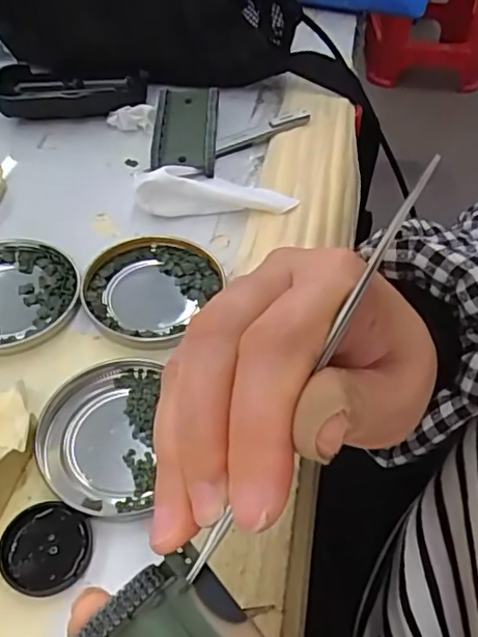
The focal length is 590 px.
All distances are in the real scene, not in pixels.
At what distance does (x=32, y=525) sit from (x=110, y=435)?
51mm

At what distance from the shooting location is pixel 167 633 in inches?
5.67

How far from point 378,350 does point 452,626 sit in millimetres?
151

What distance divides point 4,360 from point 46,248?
0.08 m

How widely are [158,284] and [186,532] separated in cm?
21.0

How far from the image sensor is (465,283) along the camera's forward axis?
0.23 metres

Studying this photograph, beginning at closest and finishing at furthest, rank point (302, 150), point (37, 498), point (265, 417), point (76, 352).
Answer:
point (265, 417) → point (37, 498) → point (76, 352) → point (302, 150)

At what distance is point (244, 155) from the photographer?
43.5cm

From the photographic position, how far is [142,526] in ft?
0.84

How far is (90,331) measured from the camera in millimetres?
320

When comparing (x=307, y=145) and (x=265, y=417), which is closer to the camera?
(x=265, y=417)

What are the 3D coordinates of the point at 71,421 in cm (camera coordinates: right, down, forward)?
(-8.0, 4.9, 28.5)

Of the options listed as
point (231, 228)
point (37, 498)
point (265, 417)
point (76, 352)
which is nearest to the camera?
point (265, 417)

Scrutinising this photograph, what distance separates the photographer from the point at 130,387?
0.978 ft

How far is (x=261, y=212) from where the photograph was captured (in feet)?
1.25

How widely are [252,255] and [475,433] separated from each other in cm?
17.1

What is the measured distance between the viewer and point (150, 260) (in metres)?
0.36

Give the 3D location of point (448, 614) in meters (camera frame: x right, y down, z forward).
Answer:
(0.090, 0.128, 0.261)

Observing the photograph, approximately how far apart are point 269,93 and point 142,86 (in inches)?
4.14

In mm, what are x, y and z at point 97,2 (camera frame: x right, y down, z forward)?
(-114, -255, 472)

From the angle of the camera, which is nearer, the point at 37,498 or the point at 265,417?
the point at 265,417

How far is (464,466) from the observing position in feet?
0.81
